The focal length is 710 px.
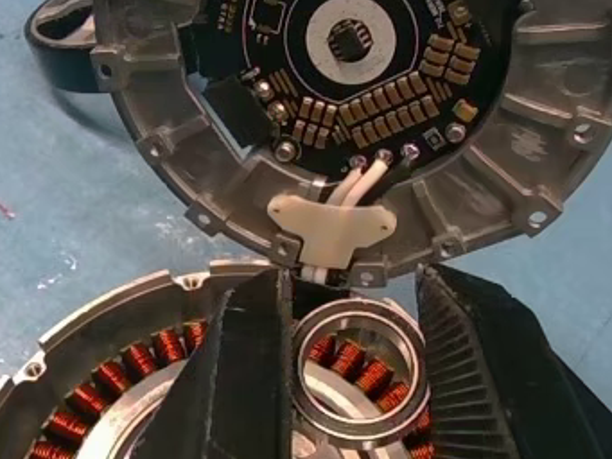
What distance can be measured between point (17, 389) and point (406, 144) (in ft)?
0.26

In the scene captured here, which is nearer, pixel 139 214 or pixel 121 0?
pixel 121 0

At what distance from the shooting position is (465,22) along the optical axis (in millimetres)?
111

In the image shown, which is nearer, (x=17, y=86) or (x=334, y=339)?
(x=334, y=339)

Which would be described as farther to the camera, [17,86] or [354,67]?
[17,86]

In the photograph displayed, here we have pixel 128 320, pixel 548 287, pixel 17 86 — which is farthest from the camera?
pixel 17 86

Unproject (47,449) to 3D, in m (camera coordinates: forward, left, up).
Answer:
(0.115, 0.043, -0.036)

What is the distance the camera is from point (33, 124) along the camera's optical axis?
20.6 cm

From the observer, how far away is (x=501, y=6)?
0.353 feet

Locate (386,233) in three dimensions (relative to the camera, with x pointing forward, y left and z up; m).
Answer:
(0.126, -0.014, -0.001)

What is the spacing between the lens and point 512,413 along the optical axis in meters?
0.07

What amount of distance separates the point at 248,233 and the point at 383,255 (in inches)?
1.00

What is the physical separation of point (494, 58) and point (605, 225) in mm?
95

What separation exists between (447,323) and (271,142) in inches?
2.16

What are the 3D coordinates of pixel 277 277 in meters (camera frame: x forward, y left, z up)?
(0.094, 0.004, -0.006)

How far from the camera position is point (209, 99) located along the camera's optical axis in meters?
0.12

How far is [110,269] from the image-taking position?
0.568 ft

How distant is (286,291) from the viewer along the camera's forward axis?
0.296 feet

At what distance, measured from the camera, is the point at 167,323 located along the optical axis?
0.14 meters

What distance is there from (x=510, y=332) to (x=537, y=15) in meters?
0.05

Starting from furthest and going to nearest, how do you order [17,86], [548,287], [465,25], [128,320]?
[17,86], [548,287], [128,320], [465,25]

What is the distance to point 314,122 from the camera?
0.12m

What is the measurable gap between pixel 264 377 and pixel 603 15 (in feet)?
0.24
